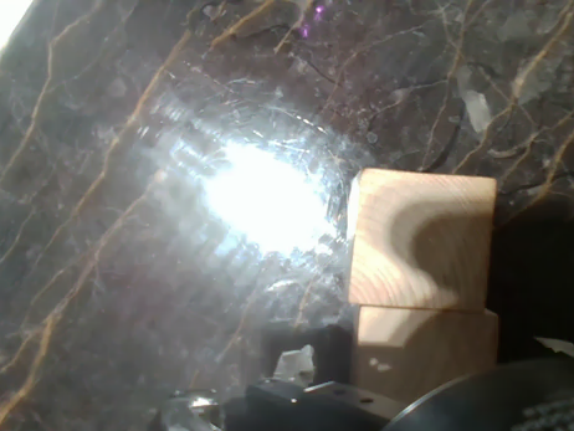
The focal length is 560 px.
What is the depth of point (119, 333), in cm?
25.2
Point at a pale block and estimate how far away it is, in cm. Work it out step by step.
Pixel: (419, 213)
Edges: (350, 235), (489, 246)
Apparent span = sqrt((489 - 350)**2 + (246 - 235)**2) = 139 px
Real span ~ 4.8 cm
Distance from the camera = focal length * real span / apparent span = 560 * 4.8 / 139 = 19.3 cm
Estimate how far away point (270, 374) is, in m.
0.249
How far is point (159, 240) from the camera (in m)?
0.251
